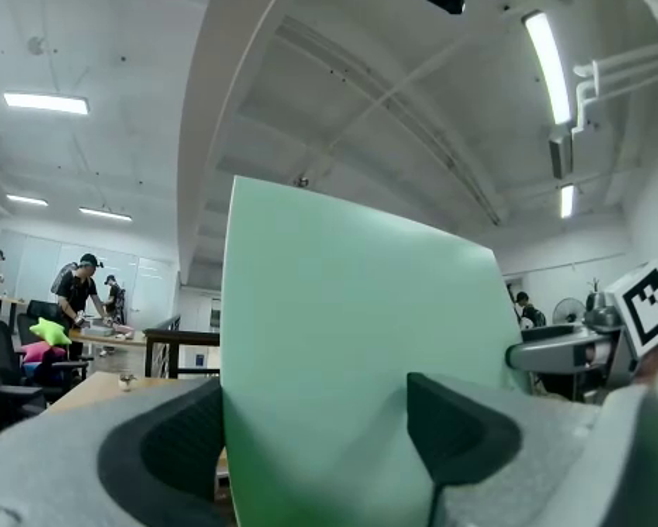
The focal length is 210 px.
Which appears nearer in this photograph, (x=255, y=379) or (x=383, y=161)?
(x=255, y=379)

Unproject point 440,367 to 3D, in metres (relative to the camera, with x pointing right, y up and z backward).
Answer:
(0.069, -0.063, -0.115)

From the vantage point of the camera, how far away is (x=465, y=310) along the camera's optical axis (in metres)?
0.14

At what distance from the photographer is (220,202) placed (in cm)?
433.4

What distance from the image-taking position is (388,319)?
11.2cm

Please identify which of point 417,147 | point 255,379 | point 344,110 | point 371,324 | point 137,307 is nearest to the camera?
point 255,379

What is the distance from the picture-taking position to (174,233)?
14.710 feet

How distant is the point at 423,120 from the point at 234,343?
2.95 m

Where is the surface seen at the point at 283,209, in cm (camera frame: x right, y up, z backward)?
(-2.3, 2.8, -10.7)

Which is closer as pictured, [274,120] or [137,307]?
[274,120]

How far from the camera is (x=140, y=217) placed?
3927mm

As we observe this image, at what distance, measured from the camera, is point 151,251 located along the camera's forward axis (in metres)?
4.28

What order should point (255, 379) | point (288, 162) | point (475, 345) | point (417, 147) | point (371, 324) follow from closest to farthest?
point (255, 379) < point (371, 324) < point (475, 345) < point (417, 147) < point (288, 162)

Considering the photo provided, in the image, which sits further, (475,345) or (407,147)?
(407,147)

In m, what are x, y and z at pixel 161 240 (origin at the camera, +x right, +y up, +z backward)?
(-4.146, 0.621, -4.415)

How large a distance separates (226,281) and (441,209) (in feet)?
17.46

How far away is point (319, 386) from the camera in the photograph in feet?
0.28

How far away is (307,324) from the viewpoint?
9.4 centimetres

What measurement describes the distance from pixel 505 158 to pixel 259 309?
3.99 meters

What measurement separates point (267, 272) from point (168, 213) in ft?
19.04

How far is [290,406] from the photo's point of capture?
78 millimetres

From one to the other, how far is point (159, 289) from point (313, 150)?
185.04 inches

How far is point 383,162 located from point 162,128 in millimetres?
3459
